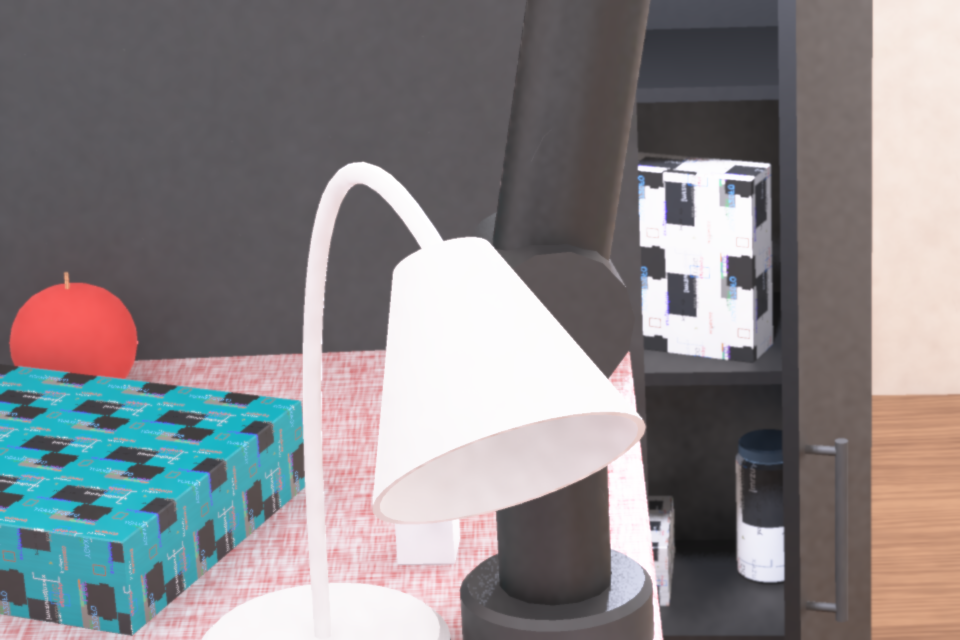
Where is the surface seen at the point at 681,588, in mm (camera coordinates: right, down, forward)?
(212, 283, 2739)

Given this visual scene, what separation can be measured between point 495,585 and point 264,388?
0.40 meters

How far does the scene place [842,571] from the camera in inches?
86.81

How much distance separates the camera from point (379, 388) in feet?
5.37

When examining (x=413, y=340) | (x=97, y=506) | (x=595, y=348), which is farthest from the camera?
(x=97, y=506)

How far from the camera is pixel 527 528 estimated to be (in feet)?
4.11

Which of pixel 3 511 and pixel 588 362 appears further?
pixel 3 511

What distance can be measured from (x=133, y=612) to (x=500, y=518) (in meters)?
0.20

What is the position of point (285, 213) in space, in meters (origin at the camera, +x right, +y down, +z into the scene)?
(-0.125, -0.068, 1.669)

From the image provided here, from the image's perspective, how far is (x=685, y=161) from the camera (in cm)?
255.2

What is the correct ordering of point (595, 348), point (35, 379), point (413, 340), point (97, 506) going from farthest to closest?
point (35, 379)
point (97, 506)
point (595, 348)
point (413, 340)

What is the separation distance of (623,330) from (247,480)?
0.31 metres

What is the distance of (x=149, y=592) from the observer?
1.34 meters

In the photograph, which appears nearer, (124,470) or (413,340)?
(413,340)

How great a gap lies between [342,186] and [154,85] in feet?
1.80

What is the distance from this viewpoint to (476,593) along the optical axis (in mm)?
1280

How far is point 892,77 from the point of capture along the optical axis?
382.5 centimetres

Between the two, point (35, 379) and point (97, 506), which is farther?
point (35, 379)

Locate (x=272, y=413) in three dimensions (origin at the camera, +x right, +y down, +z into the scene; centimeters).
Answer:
(-11.7, 5.3, 146.5)

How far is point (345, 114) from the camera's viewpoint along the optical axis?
1645 mm

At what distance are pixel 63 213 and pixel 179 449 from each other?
303mm

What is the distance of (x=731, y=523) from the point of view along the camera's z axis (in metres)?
2.84

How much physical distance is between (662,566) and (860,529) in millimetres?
261
